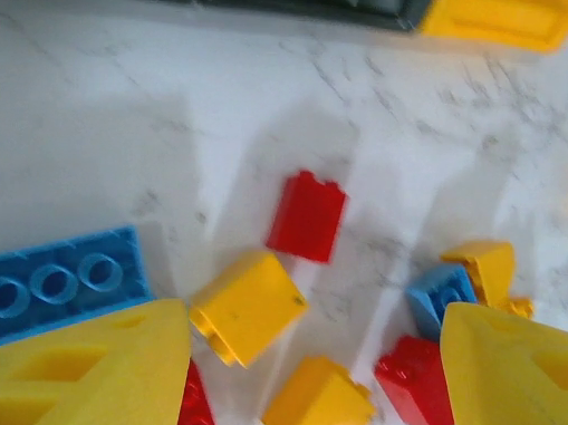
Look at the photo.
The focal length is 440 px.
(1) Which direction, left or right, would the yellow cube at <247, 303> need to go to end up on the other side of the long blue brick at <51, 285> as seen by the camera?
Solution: left
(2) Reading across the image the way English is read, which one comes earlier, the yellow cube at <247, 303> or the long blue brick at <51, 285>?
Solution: the long blue brick
